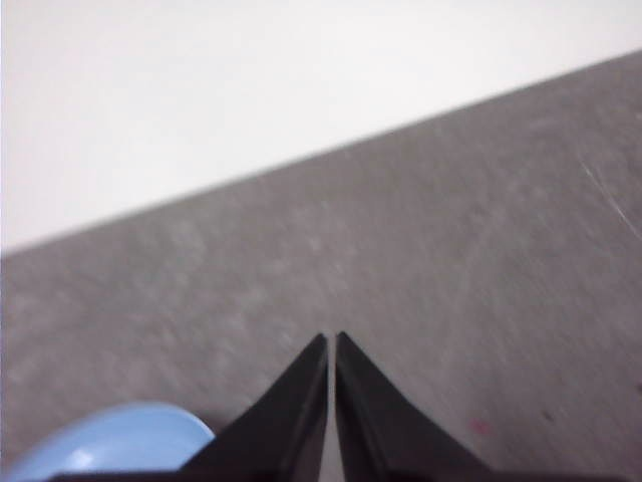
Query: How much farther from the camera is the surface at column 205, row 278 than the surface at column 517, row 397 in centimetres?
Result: 22.7
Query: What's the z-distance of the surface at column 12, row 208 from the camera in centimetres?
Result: 74.9
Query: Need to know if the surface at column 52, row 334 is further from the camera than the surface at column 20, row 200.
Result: Nope.
